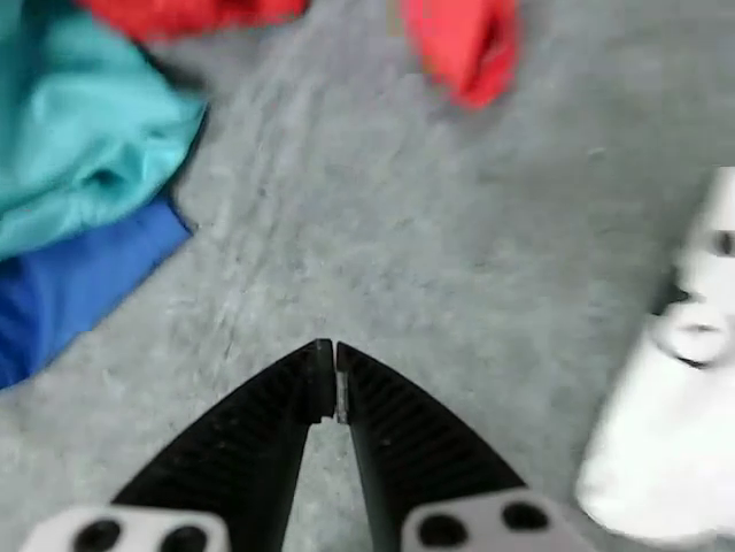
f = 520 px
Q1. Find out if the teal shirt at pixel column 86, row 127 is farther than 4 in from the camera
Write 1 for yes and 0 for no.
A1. 1

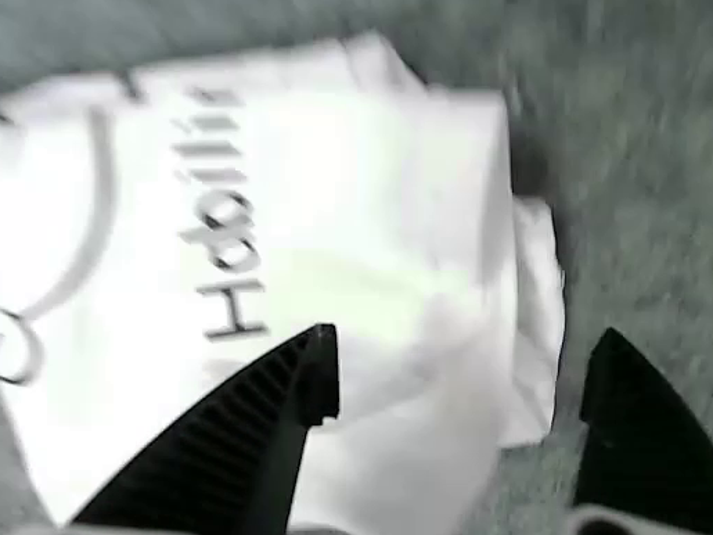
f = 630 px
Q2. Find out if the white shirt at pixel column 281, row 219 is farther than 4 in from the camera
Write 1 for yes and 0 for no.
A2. 1

